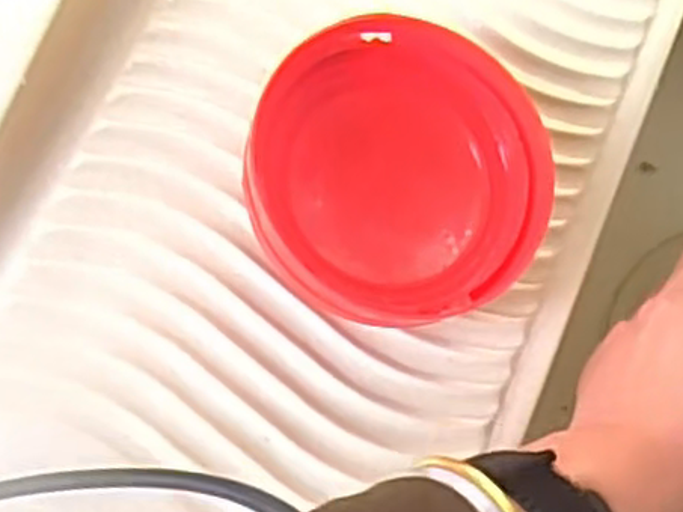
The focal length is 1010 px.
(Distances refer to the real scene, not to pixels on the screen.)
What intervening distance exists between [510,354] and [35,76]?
0.205 metres

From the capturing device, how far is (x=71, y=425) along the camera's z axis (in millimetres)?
364

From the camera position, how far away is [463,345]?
0.391 meters

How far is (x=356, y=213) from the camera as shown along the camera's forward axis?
0.375 m

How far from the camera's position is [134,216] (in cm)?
37.5

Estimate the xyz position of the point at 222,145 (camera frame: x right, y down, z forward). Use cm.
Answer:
(-4.5, -4.2, 38.3)

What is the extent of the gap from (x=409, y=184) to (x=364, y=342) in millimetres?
62

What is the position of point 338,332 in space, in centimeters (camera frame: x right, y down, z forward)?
(-0.1, 2.9, 38.1)

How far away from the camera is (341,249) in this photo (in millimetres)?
370

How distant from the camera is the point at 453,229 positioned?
383mm

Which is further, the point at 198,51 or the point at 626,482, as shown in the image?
the point at 198,51

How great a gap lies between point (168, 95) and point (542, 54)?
15.4cm

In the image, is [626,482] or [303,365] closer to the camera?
[626,482]

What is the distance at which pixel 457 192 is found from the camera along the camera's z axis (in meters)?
0.386

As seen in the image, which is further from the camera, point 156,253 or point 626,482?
point 156,253

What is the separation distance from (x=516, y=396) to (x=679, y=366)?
63mm

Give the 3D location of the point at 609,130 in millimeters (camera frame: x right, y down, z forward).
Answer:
(112, -52, 418)

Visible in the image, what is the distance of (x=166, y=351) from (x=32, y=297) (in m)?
0.051

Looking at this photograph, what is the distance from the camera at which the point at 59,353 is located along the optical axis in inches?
14.41

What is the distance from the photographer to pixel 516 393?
0.394 metres

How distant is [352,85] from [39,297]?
138 millimetres
